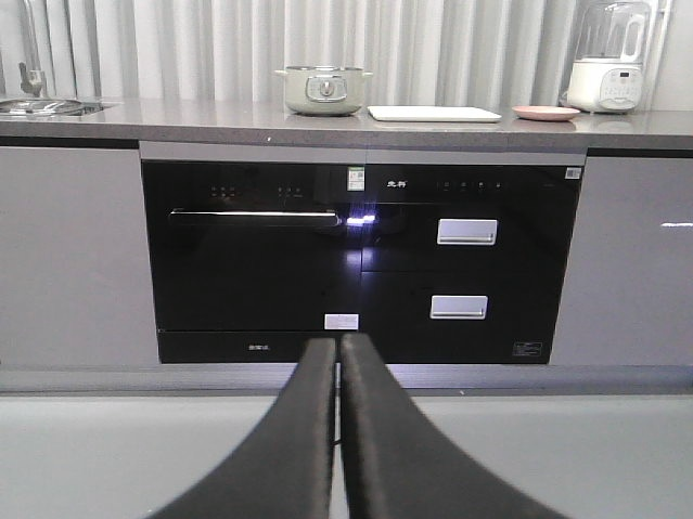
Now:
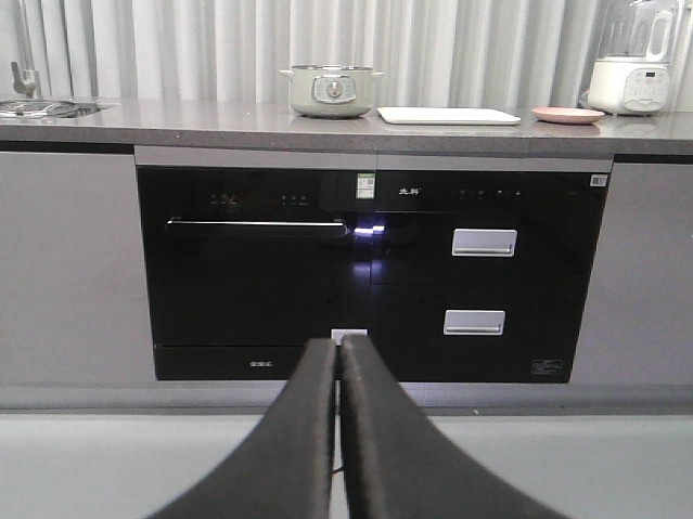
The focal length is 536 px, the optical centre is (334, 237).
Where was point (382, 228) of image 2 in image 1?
[372, 218]
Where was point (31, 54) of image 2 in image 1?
[38, 55]
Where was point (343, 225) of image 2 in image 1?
[335, 216]
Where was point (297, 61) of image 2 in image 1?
[291, 61]
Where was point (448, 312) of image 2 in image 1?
[434, 298]
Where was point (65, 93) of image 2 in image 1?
[70, 92]
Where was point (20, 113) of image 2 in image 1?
[29, 111]
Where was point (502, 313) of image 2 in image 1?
[485, 298]
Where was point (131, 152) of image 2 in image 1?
[136, 147]
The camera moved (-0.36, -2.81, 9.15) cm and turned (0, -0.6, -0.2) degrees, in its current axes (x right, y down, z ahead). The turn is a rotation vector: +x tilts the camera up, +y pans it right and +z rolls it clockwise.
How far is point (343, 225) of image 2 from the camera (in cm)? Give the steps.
In image 1: (335, 216)
Lens distortion: small
With the camera's turn undone = (335, 216) rotated by (0, 0.6, 0.2) degrees = (341, 216)
Disparity in y = 216 - 225 = -9 px, too small to triangulate
Depth ≈ 136.5 cm
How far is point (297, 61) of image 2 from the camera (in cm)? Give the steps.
In image 1: (291, 61)
Lens distortion: small
With the camera's turn undone = (291, 61) rotated by (0, 0.6, 0.2) degrees = (297, 61)
Disparity in x = 297 - 297 = 0 px, too small to triangulate
Depth ≈ 184.9 cm
